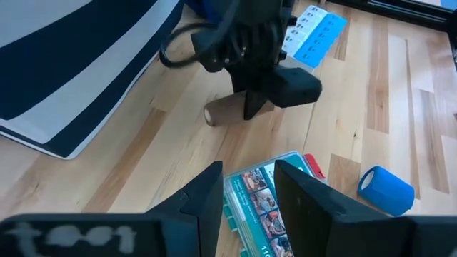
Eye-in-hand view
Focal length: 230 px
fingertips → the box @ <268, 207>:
17.2 centimetres
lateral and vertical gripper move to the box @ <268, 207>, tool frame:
right by 3.3 centimetres, down by 11.7 centimetres
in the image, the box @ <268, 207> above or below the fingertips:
below
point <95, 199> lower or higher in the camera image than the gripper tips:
lower
